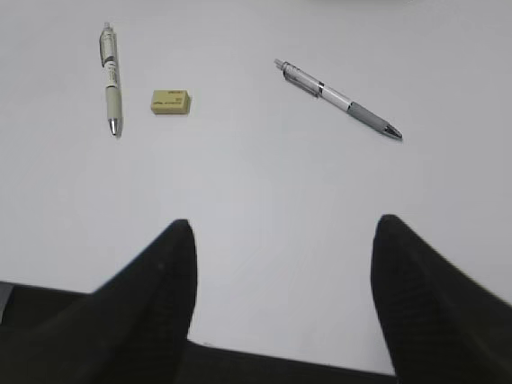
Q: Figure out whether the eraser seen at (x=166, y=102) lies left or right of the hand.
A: left
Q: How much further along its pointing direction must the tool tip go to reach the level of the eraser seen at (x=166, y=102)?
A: approximately 0.306 meters
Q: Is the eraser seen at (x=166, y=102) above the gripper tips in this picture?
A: yes
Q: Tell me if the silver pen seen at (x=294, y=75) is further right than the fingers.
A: yes
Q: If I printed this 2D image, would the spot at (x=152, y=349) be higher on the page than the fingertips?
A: no
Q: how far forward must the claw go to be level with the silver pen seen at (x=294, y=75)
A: approximately 0.321 meters
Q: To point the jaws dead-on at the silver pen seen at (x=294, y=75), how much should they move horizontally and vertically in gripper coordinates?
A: right: 0.015 meters and down: 0.030 meters
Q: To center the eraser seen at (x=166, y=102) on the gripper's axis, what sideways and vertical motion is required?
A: left: 0.106 meters and down: 0.052 meters
